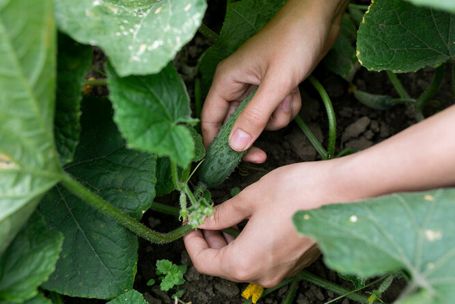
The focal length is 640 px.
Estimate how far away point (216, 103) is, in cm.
63.4
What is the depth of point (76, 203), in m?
0.557
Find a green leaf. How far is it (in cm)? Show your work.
Position in the image: (89, 227)
Edge pixels: (89, 297), (108, 103)
Apparent size = √((108 - 89)² + (297 - 103)²) = 195 px
Real size ≈ 16.9 cm
Distance from the camera = focal length × real size / apparent size = 640 × 16.9 / 195 = 55.5 cm
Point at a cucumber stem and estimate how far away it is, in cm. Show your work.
Position in the image: (328, 115)
Edge pixels: (313, 76), (333, 157)
Apparent size = √((333 - 313)² + (157 - 76)²) = 83 px
Real size ≈ 8.2 cm
Distance from the camera = focal length × real size / apparent size = 640 × 8.2 / 83 = 63.2 cm
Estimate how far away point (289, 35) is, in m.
0.580
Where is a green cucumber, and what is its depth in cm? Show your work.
Position in the image: (222, 153)
Edge pixels: (208, 187), (255, 90)
Apparent size = √((255 - 208)² + (187 - 90)²) = 108 px
Real size ≈ 10.0 cm
Distance from the camera = focal length × real size / apparent size = 640 × 10.0 / 108 = 59.3 cm
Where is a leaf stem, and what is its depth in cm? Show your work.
Position in the image: (119, 214)
Edge pixels: (61, 181), (173, 240)
Apparent size = √((173 - 61)² + (240 - 181)²) = 127 px
Real size ≈ 10.3 cm
Distance from the camera = focal length × real size / apparent size = 640 × 10.3 / 127 = 51.9 cm
